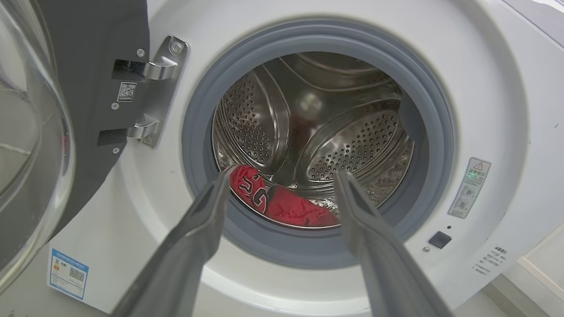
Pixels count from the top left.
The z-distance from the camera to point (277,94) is 69.0 cm.
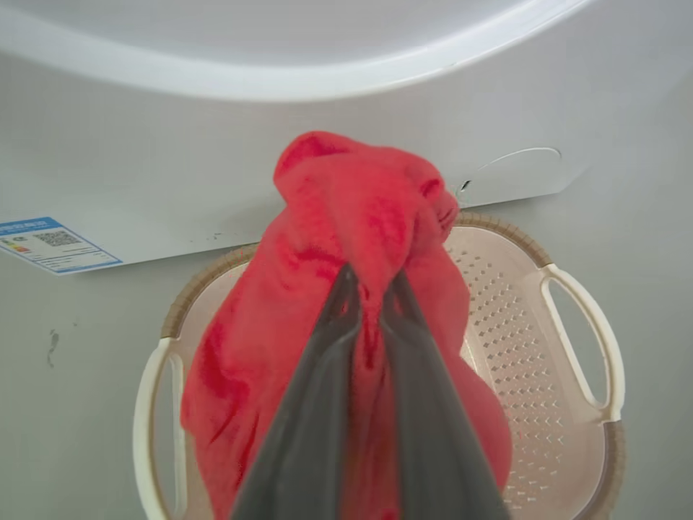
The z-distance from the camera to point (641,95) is 27.4 cm.
